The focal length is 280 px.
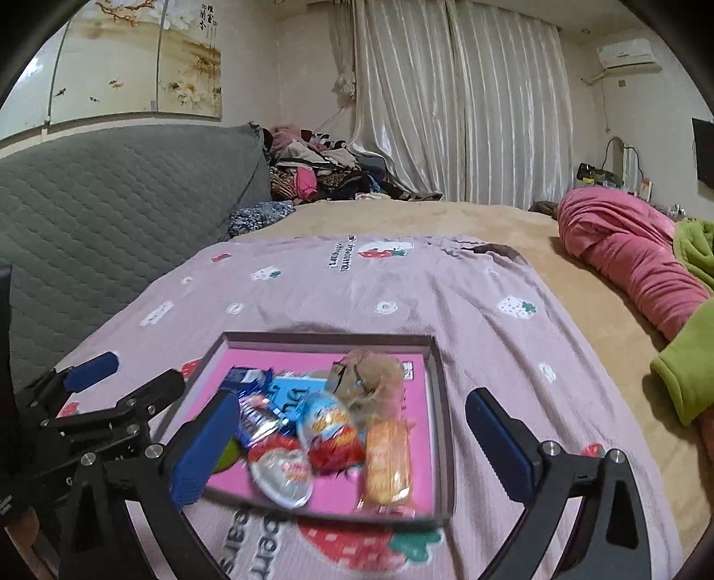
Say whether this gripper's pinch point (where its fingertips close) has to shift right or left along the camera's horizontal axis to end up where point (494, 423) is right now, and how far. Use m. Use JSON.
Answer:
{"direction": "right", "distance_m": 0.050}

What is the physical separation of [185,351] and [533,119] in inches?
122.09

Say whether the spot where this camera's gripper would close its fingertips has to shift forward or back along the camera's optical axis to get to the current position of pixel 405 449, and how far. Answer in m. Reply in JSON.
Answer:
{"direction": "forward", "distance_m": 0.084}

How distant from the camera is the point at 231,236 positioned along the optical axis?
3.704 ft

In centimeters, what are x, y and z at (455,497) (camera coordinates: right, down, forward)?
(7.7, 14.2, 16.4)

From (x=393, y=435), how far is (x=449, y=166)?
2526 mm

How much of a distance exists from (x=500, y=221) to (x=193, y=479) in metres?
1.210

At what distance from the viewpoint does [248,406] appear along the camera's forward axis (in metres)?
0.244

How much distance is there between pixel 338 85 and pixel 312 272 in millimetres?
2425

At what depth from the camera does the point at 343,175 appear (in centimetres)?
171.2

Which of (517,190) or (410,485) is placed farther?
(517,190)

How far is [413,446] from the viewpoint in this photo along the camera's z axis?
0.240 m

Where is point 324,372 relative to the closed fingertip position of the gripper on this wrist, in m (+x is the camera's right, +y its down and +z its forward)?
(-0.039, 0.040, 0.209)

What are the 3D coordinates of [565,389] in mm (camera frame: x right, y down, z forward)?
(262, 96, 257)

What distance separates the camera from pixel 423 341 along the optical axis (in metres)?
0.344

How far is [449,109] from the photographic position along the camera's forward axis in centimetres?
184.5

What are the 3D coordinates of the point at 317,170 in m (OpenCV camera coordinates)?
(-0.246, -0.953, 1.657)

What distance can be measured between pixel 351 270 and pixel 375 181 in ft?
5.297

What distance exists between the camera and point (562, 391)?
0.832 feet

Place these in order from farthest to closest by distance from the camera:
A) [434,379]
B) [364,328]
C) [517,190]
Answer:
[517,190]
[364,328]
[434,379]

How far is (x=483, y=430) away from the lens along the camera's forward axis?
93 mm

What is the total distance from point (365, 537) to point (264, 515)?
0.303ft

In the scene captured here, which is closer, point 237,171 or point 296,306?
point 296,306

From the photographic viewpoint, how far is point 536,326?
0.365 meters

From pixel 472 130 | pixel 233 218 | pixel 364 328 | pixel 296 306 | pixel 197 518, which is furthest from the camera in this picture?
pixel 472 130

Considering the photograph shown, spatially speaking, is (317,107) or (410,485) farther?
(317,107)

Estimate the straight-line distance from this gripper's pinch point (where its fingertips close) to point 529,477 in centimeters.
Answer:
8.9
